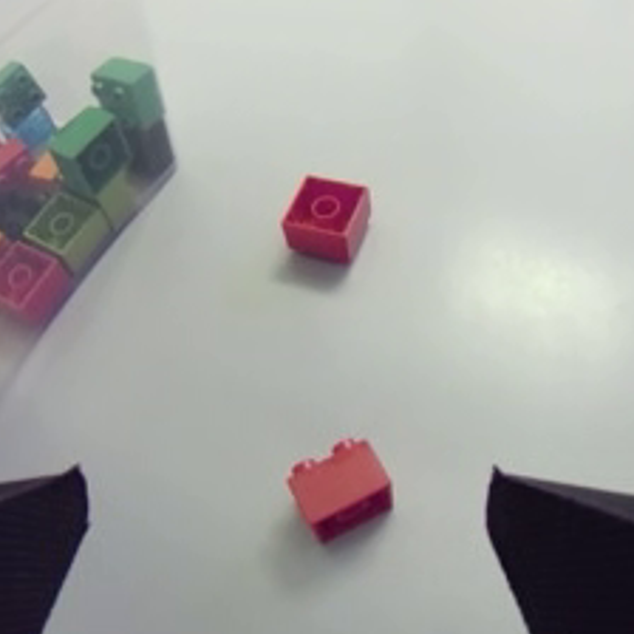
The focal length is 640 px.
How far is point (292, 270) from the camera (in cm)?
30.3
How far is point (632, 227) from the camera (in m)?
0.281
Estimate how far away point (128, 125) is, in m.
0.303
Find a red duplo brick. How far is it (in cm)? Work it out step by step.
Pixel: (341, 485)
Opposite edges: (300, 509), (380, 467)
Apparent span = √((380 - 300)² + (509 - 467)²) = 90 px
True span ≈ 3.1 cm
Distance from the camera = focal length · true span / apparent span = 640 · 3.1 / 90 = 22.0 cm
